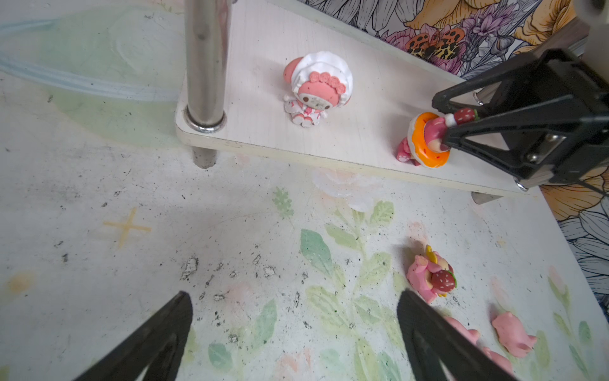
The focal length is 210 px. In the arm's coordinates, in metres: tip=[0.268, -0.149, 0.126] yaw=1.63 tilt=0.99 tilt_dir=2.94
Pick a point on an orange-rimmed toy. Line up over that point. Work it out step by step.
Orange-rimmed toy: at (425, 145)
Spot straight below the gripper: (245, 305)
Offset right in the image ≈ 0.141 m
Offset up in the image ≈ 0.128 m
Image right, in the arm's axes = (cos(yaw), sin(yaw)) = (cos(1.63), sin(1.63)) = (-0.059, 0.998)
Image up, in the arm's axes = (-sin(yaw), cos(yaw)) = (-0.998, -0.059)
Move = offset right × image right + offset up × image up = 0.141 × (-0.059, 0.998) + 0.128 × (-0.998, -0.059) = (-0.136, 0.133) m
New position = tip + move = (0.268, -0.149) + (-0.136, 0.133) = (0.132, -0.016) m
Length of the move = √((-0.136)² + 0.133²) = 0.190 m
Already lined up (within 0.02 m)? 0.190 ≥ 0.02, so no
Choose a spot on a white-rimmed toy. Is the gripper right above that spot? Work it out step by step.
White-rimmed toy: at (318, 89)
Spot straight below the gripper: (245, 305)
Offset right in the image ≈ 0.020 m
Offset up in the image ≈ 0.139 m
Image right, in the arm's axes = (cos(yaw), sin(yaw)) = (cos(1.63), sin(1.63)) = (-0.059, 0.998)
Image up, in the arm's axes = (-sin(yaw), cos(yaw)) = (-0.998, -0.059)
Move = offset right × image right + offset up × image up = 0.020 × (-0.059, 0.998) + 0.139 × (-0.998, -0.059) = (-0.140, 0.012) m
New position = tip + move = (0.268, -0.149) + (-0.140, 0.012) = (0.128, -0.137) m
Length of the move = √((-0.140)² + 0.012²) = 0.141 m
Lined up (within 0.02 m)? 0.141 ≥ 0.02, so no
